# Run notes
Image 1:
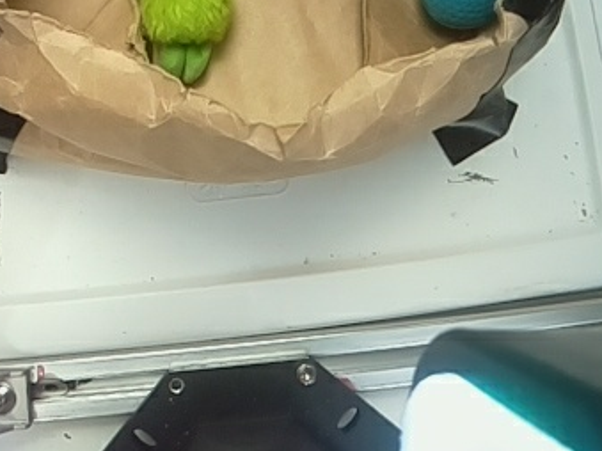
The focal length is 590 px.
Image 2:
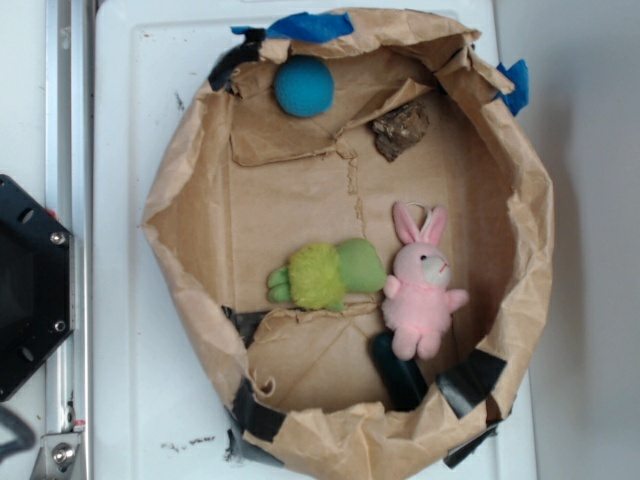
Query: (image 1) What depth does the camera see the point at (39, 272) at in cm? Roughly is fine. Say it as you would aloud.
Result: twenty-eight centimetres
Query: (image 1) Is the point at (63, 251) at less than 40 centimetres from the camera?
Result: yes
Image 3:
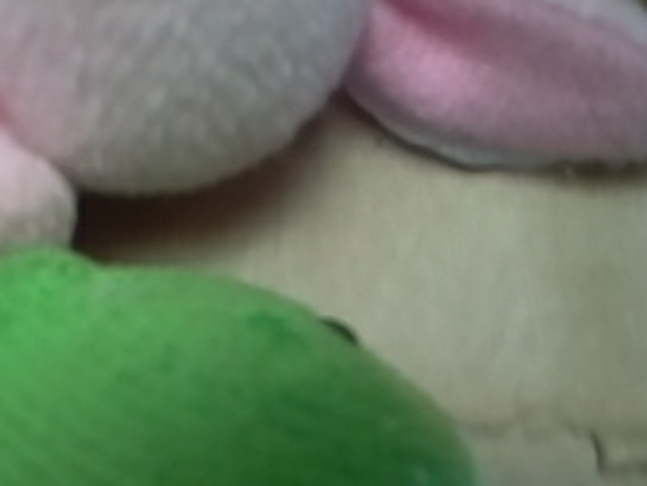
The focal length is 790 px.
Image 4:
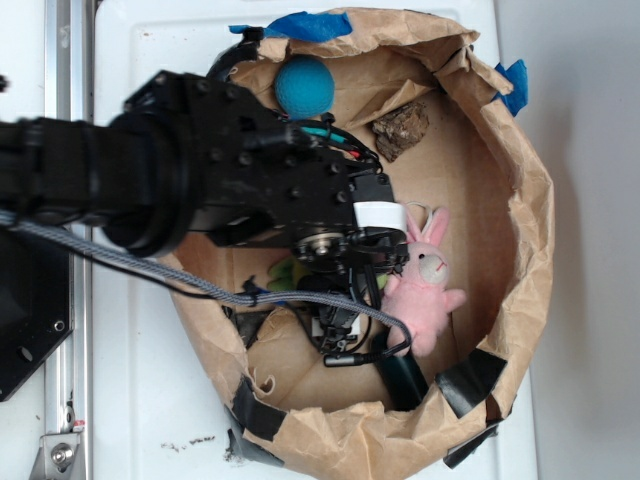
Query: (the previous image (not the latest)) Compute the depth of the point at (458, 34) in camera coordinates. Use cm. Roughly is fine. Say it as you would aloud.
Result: seven centimetres
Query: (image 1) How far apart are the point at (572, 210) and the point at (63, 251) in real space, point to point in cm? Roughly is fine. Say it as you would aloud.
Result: twenty-six centimetres
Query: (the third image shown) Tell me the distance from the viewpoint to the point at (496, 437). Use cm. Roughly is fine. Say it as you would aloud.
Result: seven centimetres
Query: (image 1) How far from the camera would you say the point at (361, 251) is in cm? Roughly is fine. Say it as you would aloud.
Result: thirty-one centimetres
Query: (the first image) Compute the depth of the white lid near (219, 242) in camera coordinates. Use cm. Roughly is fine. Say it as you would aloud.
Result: twenty-nine centimetres
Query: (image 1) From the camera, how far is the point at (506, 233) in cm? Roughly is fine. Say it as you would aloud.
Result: thirty-two centimetres
